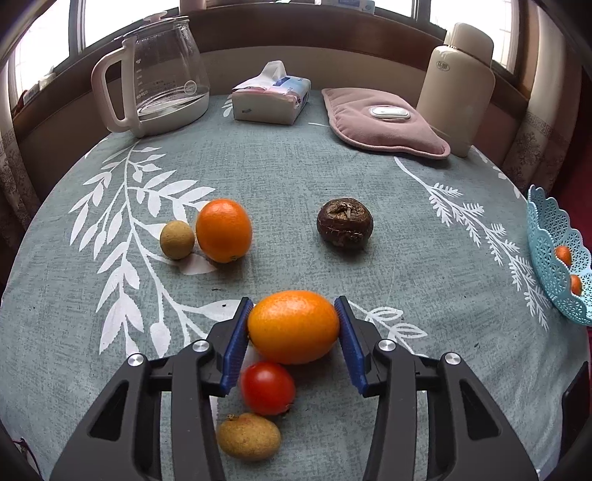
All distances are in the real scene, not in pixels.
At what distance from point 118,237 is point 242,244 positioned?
0.117m

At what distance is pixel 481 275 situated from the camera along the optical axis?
0.146 metres

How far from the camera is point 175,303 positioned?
125mm

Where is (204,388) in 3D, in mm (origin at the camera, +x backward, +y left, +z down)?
(-61, 30, 49)

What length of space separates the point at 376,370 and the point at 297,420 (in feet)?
0.186

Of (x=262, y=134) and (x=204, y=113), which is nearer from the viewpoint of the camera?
(x=262, y=134)

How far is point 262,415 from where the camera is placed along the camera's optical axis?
8.3 centimetres

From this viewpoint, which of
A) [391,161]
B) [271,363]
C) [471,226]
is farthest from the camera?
[391,161]

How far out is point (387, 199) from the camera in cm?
19.5

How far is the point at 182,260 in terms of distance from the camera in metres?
0.145

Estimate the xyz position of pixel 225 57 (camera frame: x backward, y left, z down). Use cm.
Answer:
(-35.4, 14.7, -40.6)

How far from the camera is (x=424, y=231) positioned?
17.2 cm

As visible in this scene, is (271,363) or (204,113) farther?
(204,113)

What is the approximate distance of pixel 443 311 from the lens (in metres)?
0.126

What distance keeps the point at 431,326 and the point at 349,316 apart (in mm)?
71

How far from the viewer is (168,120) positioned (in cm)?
26.8

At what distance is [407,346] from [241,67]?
0.551 m

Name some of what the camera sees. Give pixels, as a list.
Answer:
- blue basket [554,237]
